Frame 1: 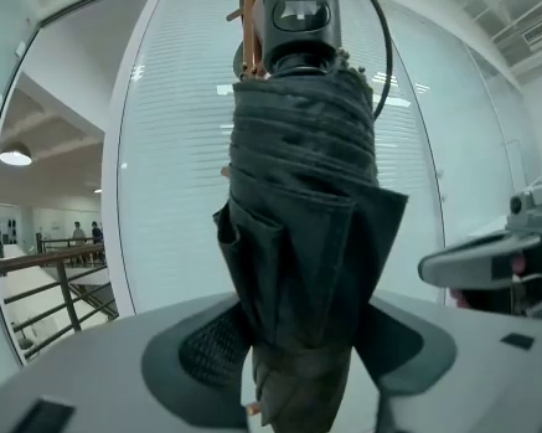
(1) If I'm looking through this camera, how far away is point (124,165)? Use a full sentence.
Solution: The camera is separated from point (124,165) by 44.3 cm.
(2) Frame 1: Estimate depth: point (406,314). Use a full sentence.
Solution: The depth of point (406,314) is 6.5 cm.
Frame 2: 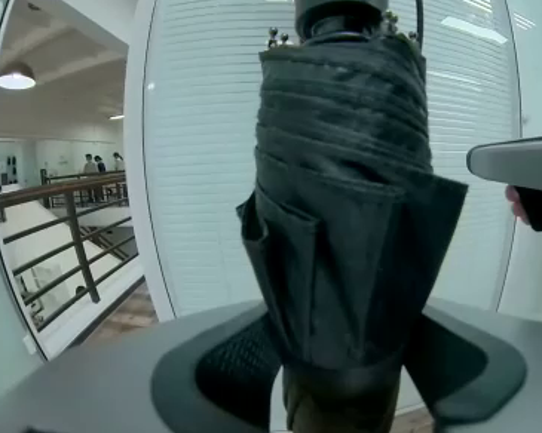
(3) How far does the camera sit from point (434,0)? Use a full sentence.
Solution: The camera sees point (434,0) at a depth of 32.3 cm.
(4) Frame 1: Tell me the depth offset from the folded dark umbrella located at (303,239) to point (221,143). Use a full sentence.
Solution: From the camera, point (221,143) is more distant than the folded dark umbrella located at (303,239) by 41.4 cm.
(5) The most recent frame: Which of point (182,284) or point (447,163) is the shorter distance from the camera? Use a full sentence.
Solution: When point (182,284) and point (447,163) are compared by distance to the camera, the closer is point (447,163).
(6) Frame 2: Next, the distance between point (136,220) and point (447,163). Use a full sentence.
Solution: The estimated distance from point (447,163) to point (136,220) is 78.4 cm.
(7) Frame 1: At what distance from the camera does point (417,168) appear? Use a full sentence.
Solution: The distance between the lens and point (417,168) is 53.6 cm.
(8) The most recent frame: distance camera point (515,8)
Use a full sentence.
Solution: Point (515,8) is at a depth of 24.7 cm.
